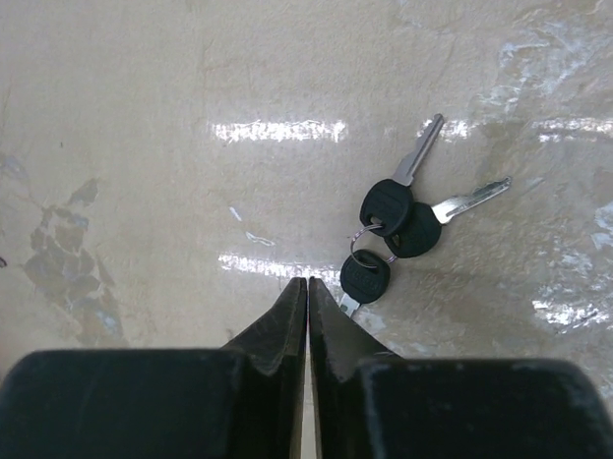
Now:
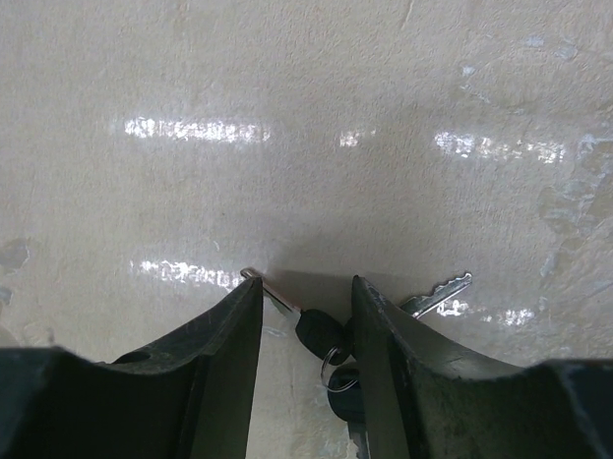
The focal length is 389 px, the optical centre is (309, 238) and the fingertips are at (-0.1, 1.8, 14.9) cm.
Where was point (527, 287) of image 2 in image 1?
[466, 189]
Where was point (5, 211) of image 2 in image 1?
[83, 159]
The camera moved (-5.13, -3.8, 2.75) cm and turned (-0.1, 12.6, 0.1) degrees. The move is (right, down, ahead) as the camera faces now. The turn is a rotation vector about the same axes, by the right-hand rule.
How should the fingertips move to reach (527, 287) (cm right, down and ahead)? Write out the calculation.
In image 1: (466, 189)
Lens distortion: small
Corrected for the turn = (466, 189) rotated by (0.1, -12.6, -0.1) degrees = (373, 191)
Shift in x = 373 - 527 = -154 px
Pixels from centre = 373 - 309 = 64 px
Depth = (focal length * move right - pixels from centre * move ahead) / shift = (389 * (-5.13) - 64 * 2.75) / (-154) = (-1995.57 - 176) / (-154) = -2171.57 / (-154) = 14.1 cm
Right of the camera = (x - centre x) * depth / focal length = (527 - 309) * 14.1 / 389 = 7.9 cm
Down from the camera = (y - centre y) * depth / focal length = (287 - 238) * 14.1 / 389 = 1.8 cm
From the fingertips = (right, down, depth) - fingertips = (7.9, 1.8, 14.1) - (-0.1, 1.8, 14.9) = (8.0, 0.0, -0.8) cm
Is that point where the fingertips would close? no
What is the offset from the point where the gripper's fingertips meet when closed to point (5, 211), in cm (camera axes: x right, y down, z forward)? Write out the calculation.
In image 1: (83, 159)
Lens distortion: small
Corrected for the turn = (83, 159) rotated by (0.1, -12.6, -0.1) degrees = (-51, 145)
Shift in y = 145 - 211 = -66 px
Pixels from centre = 145 - 238 = -93 px
Depth = (focal length * move down - pixels from centre * move ahead) / shift = (389 * (-3.8) - (-93) * 2.75) / (-66) = (-1478.2 - (-255.75)) / (-66) = -1222.45 / (-66) = 18.5 cm
Right of the camera ≈ -14.7 cm
Down from the camera ≈ -1.3 cm
From the fingertips = (right, down, depth) - fingertips = (-14.7, -1.3, 18.5) - (-0.1, 1.8, 14.9) = (-14.6, -3.1, 3.6) cm
Is that point where the fingertips would close? no
